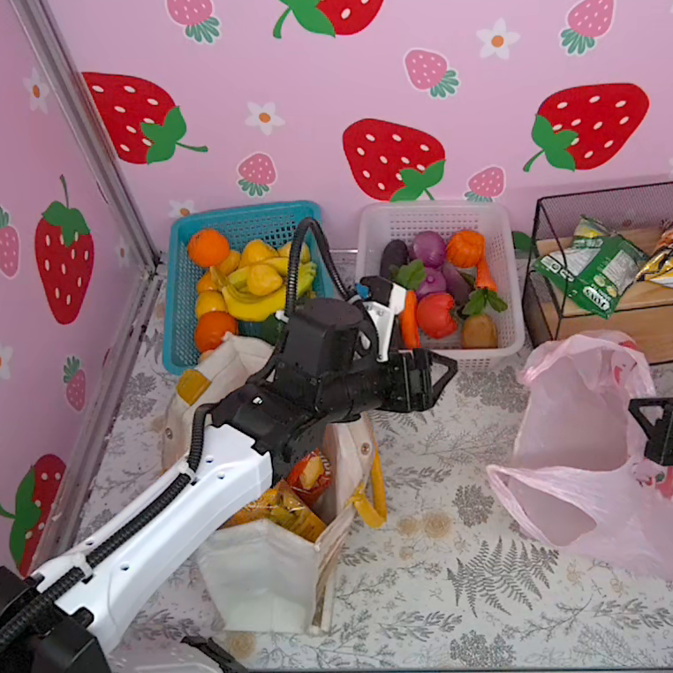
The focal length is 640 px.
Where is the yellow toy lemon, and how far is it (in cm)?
(263, 281), 109.5 cm
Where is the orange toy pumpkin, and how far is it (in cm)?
(466, 248), 116.7 cm
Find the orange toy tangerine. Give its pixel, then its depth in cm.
(209, 248), 114.8 cm
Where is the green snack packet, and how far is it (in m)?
(597, 270), 0.936 m
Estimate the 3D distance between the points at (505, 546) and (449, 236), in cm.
56.9
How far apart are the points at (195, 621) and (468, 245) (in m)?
0.726
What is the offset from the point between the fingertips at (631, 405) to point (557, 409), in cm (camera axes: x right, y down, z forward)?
-5.5, 2.8, 16.7
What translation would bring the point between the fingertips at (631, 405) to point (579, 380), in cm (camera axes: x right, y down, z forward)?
-1.7, -1.2, 18.9
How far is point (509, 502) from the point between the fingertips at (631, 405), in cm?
19.4
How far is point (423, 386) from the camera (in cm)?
68.7
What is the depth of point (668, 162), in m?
1.128
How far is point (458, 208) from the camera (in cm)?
118.8
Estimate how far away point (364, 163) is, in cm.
113.4
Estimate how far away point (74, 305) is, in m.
1.032
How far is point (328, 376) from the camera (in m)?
0.605
